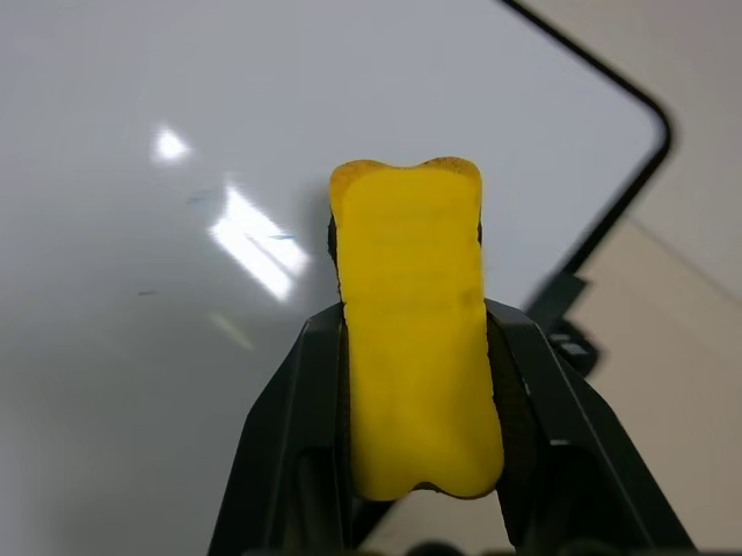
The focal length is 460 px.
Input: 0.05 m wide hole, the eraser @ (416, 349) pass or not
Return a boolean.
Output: True
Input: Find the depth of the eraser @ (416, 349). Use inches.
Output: It's 3.2 in away.
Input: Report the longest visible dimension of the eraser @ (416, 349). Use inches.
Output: About 2.5 in, I think.
